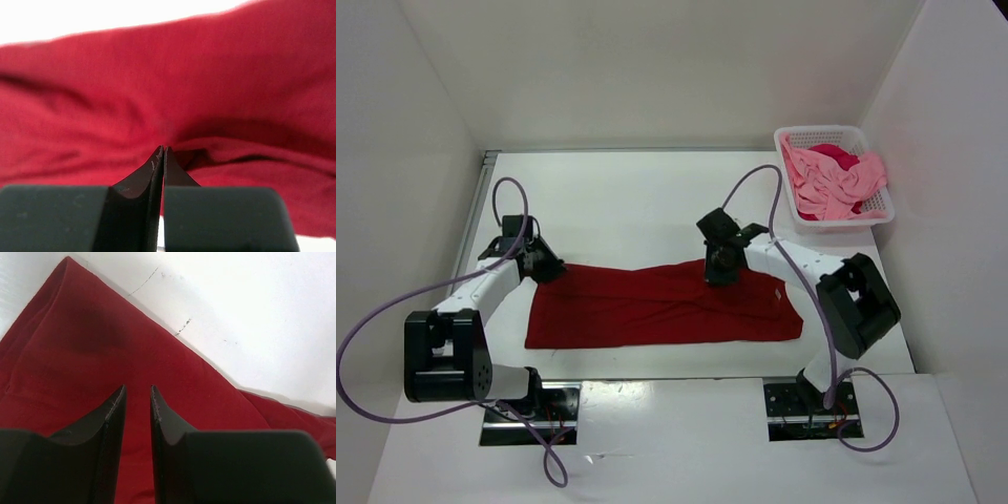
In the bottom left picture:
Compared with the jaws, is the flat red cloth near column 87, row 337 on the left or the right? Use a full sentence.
To reach the flat red cloth near column 87, row 337, the hand has to go left.
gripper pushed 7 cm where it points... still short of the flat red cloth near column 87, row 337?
No.
